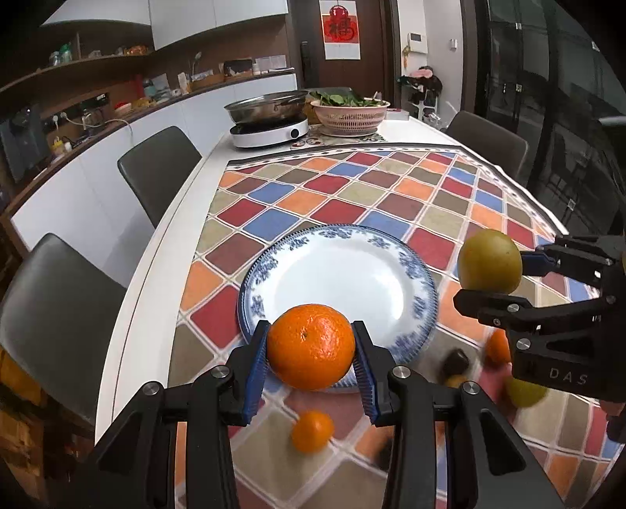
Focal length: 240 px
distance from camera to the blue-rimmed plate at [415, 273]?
About 26.1 centimetres.

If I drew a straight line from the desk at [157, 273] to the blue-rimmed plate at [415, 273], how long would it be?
About 36.3 centimetres.

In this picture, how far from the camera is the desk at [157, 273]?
About 31.9 centimetres.

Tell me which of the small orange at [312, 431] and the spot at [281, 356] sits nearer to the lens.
The spot at [281, 356].

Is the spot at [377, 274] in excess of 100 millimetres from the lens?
Yes.

